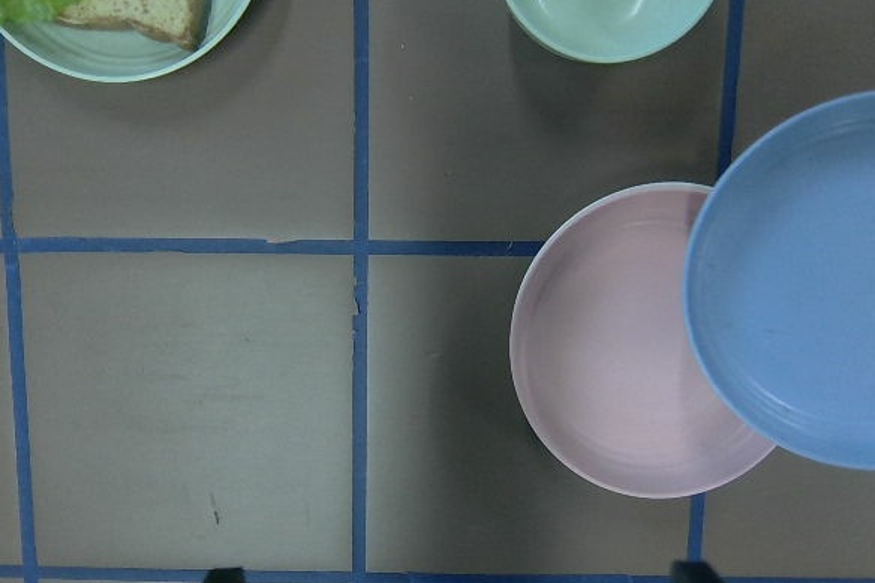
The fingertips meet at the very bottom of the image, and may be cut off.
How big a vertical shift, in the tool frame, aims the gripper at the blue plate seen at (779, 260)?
2.8 inches up

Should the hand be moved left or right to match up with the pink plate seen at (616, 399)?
right

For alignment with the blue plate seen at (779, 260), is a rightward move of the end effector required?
yes

